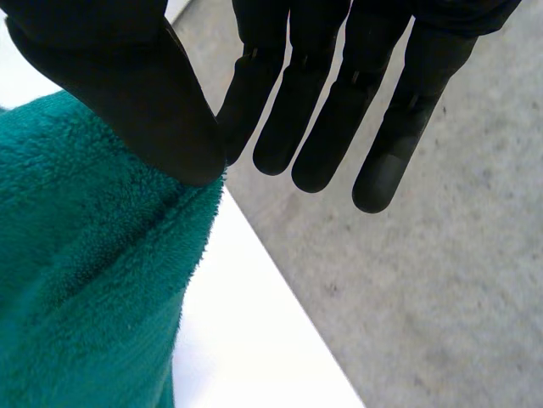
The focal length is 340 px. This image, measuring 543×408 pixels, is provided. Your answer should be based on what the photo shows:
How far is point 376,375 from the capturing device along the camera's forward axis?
1.939 ft

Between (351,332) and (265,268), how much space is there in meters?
0.199

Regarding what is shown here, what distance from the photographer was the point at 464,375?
528 millimetres

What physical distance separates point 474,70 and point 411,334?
1.496 feet

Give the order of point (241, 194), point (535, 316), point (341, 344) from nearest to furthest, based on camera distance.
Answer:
point (535, 316)
point (341, 344)
point (241, 194)

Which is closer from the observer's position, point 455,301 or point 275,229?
point 455,301

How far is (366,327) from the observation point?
0.605m

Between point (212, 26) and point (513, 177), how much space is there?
2.383ft

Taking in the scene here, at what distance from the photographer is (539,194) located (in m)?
0.499

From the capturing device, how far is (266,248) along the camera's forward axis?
0.711 meters

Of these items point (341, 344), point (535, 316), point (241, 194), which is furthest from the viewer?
point (241, 194)

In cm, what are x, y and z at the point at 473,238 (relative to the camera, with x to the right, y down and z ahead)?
(33.0, 6.0, 53.6)

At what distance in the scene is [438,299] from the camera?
0.554 metres

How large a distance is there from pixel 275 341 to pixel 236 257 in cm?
15.6

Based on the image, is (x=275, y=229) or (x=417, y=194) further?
(x=275, y=229)

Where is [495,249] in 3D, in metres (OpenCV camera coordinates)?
(0.356, 0.076, 0.521)

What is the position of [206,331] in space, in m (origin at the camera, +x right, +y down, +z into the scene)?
(-0.081, 0.172, 0.438)

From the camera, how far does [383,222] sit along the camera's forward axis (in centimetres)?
60.4

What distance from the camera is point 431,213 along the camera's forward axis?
567mm

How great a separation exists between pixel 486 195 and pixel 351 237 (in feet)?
0.756

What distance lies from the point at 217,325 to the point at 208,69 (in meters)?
0.623

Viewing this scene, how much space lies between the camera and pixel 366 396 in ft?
1.953

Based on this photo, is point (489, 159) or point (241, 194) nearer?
point (489, 159)
